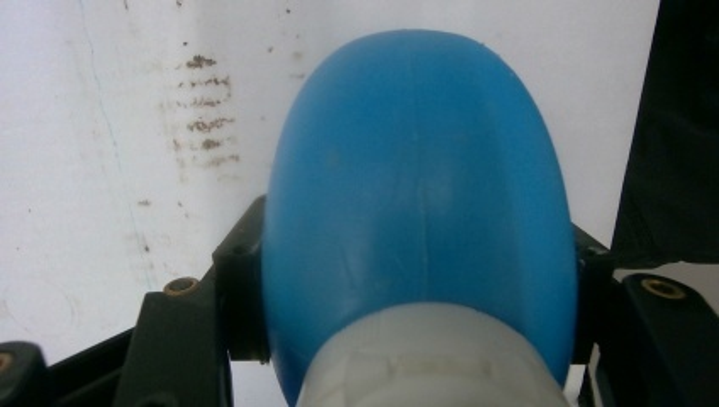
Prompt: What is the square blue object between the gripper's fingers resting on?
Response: It's rounded, not square; the surface is white.

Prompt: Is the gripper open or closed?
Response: The gripper is open, with its fingers apart on either side of an object.

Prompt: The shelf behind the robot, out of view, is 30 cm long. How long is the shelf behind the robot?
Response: 30 cm

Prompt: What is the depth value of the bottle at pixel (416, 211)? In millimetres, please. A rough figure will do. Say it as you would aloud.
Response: sixty-eight millimetres

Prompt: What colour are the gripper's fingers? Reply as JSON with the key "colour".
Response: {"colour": "black"}

